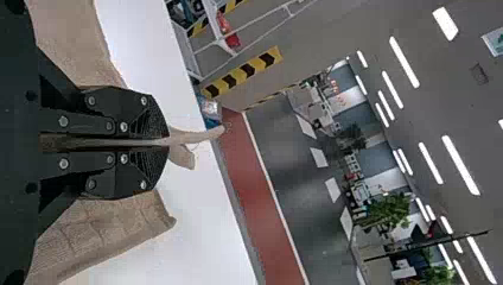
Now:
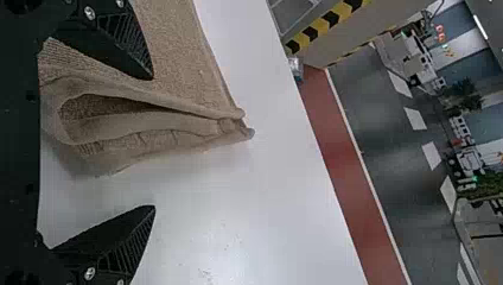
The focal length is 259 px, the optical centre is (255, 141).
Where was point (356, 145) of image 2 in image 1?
[270, 183]
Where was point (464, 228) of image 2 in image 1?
[358, 253]
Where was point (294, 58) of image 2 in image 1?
[213, 102]
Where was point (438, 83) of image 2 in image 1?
[335, 127]
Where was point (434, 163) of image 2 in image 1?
[335, 196]
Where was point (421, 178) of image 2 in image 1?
[325, 211]
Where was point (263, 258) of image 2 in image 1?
out of view
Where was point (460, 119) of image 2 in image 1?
[352, 157]
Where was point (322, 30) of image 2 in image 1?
[240, 79]
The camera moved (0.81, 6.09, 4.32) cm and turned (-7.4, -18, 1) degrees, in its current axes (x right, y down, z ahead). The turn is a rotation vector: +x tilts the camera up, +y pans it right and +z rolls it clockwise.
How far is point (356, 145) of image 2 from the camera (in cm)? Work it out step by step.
In image 1: (270, 183)
Lens distortion: small
With the camera's turn undone = (270, 183) rotated by (7.4, 18, -1) degrees = (356, 150)
Shift in y = 150 - 145 = 5 px, too small to triangulate
Depth by eye ≈ 294.8 cm
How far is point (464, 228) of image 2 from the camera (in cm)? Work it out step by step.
In image 1: (358, 253)
Lens distortion: small
With the camera's turn undone = (358, 253) rotated by (7.4, 18, -1) degrees = (463, 230)
Shift in y = 230 - 228 = 2 px, too small to triangulate
Depth by eye ≈ 500.6 cm
